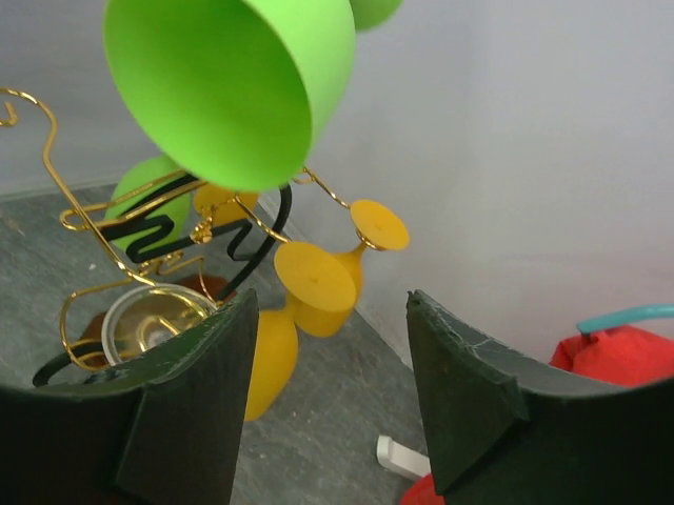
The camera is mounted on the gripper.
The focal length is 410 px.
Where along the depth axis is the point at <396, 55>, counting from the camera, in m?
0.570
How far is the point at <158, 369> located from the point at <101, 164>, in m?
0.770
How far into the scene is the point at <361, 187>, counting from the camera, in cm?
66.2
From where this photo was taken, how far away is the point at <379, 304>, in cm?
69.7
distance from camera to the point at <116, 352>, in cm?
21.7
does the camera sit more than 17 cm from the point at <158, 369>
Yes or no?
no
